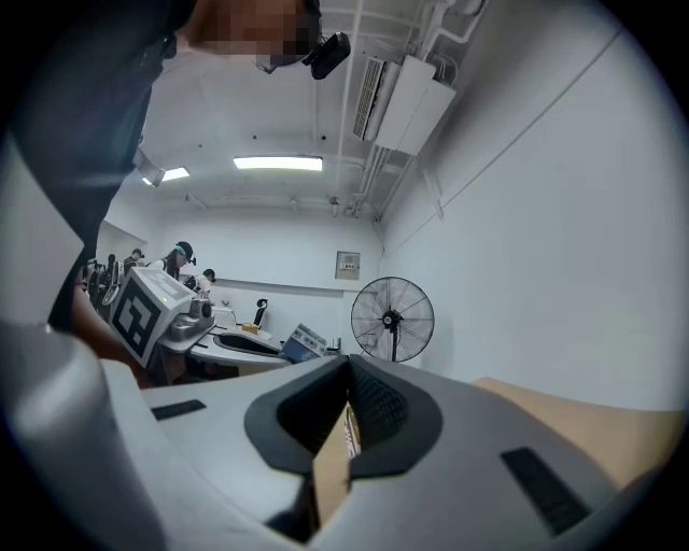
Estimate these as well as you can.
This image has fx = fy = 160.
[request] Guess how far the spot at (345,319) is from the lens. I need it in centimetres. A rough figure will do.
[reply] 293cm.
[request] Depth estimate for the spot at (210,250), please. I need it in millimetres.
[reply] 2754mm.
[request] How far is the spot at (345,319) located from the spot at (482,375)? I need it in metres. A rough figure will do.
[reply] 2.35m.
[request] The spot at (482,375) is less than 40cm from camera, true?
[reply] No.
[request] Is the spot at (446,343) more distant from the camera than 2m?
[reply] No.
